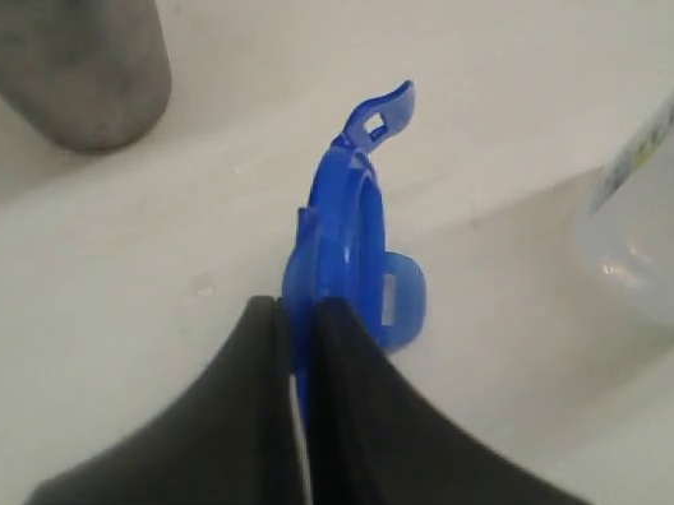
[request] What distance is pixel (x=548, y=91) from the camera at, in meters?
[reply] 0.272 m
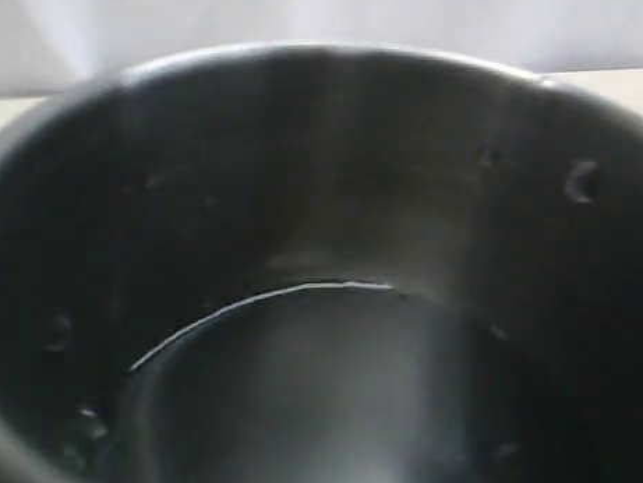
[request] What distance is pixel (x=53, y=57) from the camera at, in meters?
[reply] 0.393 m
